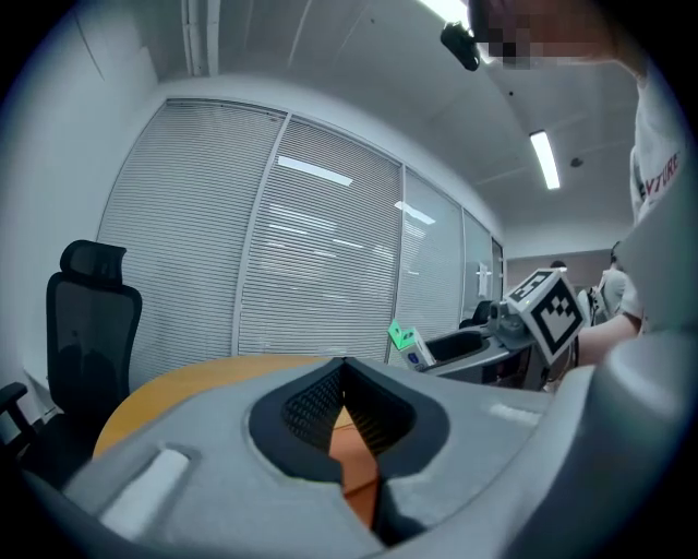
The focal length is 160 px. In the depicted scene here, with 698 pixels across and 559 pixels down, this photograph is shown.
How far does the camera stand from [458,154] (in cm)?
197.1

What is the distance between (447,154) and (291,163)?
7.458 ft

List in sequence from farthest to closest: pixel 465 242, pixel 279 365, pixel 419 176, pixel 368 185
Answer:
pixel 465 242 > pixel 419 176 > pixel 368 185 > pixel 279 365

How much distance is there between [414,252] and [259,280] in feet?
4.13

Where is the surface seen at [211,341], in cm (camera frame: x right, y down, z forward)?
(-76.8, 35.8, 73.3)

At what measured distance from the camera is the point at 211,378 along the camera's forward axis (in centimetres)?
43.4

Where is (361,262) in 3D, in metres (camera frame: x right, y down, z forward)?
(0.096, -0.107, 1.167)

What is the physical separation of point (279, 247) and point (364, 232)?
61.0 centimetres

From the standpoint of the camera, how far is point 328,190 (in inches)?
42.04

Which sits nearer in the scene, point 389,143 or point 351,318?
point 351,318

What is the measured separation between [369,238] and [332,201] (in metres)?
0.38

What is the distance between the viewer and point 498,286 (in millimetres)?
2711

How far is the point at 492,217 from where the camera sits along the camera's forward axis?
2509 millimetres

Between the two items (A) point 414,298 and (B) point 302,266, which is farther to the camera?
(A) point 414,298

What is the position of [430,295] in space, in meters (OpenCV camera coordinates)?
(0.801, 0.174, 1.502)

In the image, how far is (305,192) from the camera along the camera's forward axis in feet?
3.27

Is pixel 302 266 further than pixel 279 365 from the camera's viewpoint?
Yes

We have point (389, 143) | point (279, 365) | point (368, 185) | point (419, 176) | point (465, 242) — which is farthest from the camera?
point (465, 242)

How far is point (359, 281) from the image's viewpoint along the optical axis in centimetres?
115.6

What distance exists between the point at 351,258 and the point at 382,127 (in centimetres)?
147.4

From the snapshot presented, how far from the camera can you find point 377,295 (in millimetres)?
1224

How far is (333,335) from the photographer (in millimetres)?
1055

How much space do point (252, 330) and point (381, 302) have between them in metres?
0.90
